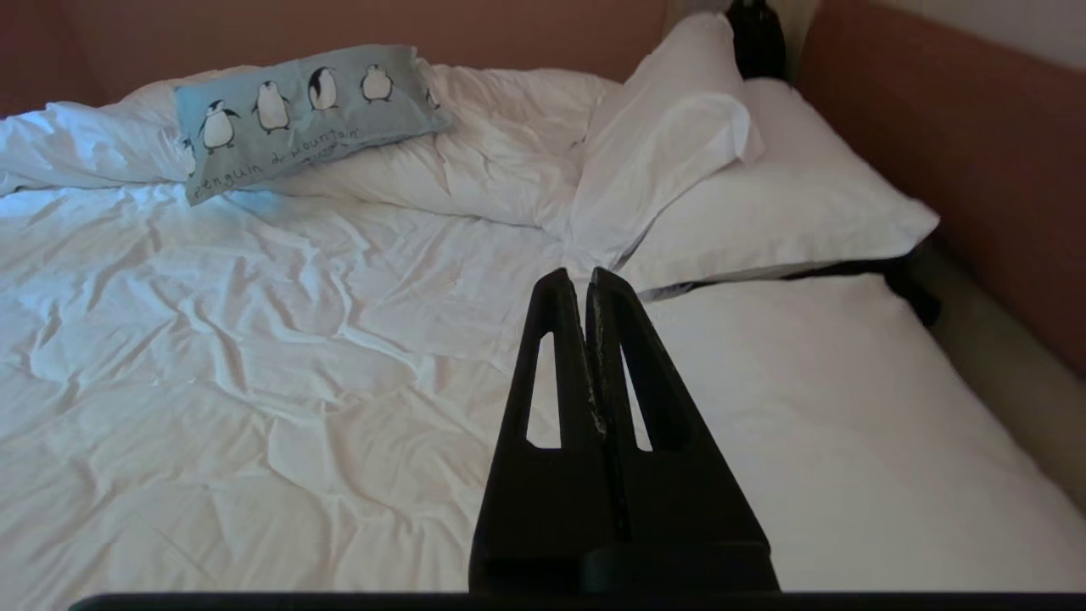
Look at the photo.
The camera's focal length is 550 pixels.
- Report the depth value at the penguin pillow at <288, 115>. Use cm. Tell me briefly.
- Measured from the camera, the penguin pillow at <288, 115> is 115.3cm away.
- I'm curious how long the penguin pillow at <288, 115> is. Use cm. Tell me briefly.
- The maximum extent of the penguin pillow at <288, 115> is roughly 53.0cm.
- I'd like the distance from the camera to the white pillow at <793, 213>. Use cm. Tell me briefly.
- The z-distance from the camera to the white pillow at <793, 213> is 84.3cm.
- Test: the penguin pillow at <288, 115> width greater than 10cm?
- yep
